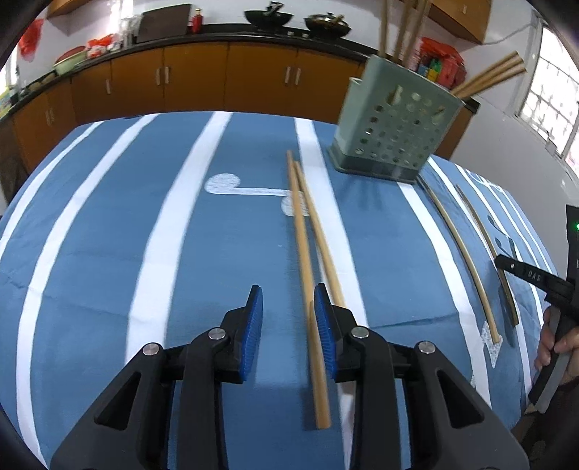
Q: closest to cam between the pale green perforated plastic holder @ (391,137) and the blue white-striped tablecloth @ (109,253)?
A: The blue white-striped tablecloth
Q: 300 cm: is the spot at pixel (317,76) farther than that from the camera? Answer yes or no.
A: No
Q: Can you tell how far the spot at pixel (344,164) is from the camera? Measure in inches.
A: 9.7 in
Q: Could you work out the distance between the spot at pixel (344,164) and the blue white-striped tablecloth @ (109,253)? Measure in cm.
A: 25.2 cm
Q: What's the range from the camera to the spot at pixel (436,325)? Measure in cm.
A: 14.2 cm
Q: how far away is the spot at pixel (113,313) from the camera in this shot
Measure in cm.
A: 10.6 cm
